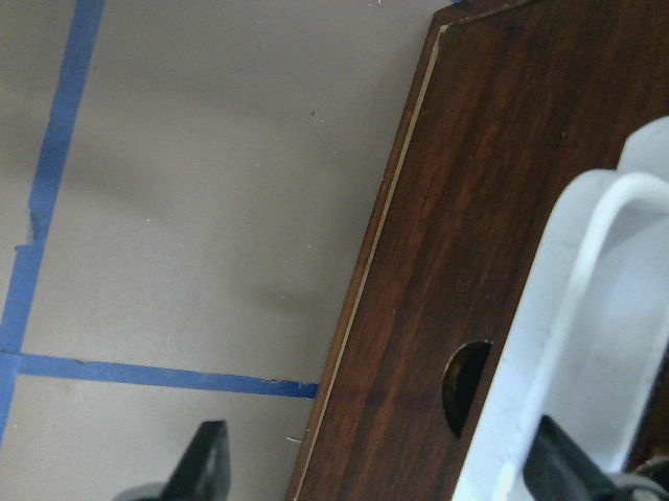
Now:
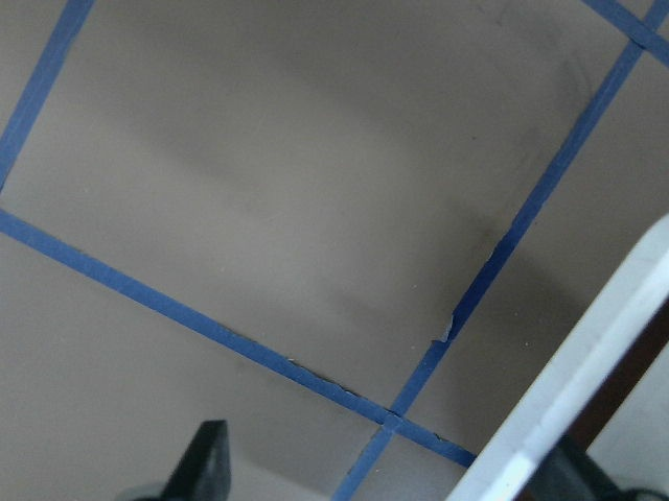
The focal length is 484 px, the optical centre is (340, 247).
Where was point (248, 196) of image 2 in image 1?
out of view
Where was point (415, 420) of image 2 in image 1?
[40, 351]
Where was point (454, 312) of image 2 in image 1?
[30, 205]
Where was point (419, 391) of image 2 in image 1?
[28, 316]
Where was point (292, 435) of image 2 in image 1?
out of view
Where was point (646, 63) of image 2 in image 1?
out of view
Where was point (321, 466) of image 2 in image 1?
out of view
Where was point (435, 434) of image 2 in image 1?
[75, 360]
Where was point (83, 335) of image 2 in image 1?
out of view
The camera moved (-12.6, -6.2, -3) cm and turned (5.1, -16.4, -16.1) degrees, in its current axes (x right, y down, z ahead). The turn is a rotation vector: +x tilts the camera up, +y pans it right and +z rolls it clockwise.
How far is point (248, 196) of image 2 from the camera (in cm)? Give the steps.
Match in image 1: out of view, so can't triangulate
Estimated depth ≈ 24.4 cm
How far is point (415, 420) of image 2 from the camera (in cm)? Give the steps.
Match in image 1: (40, 351)
Lens distortion: small
Without the rotation = (40, 351) rotated by (-5.1, 16.4, 16.1) degrees = (183, 320)
Shift in x = 183 − 415 = -232 px
Pixels from centre = 183 − 340 = -157 px
Depth = (focal length × move right − pixels from centre × move ahead) ÷ shift = (484 × (-12.6) − (-157) × (-3)) ÷ (-232) = (-6098.4 − 471) ÷ (-232) = -6569.4 ÷ (-232) = 28.3 cm
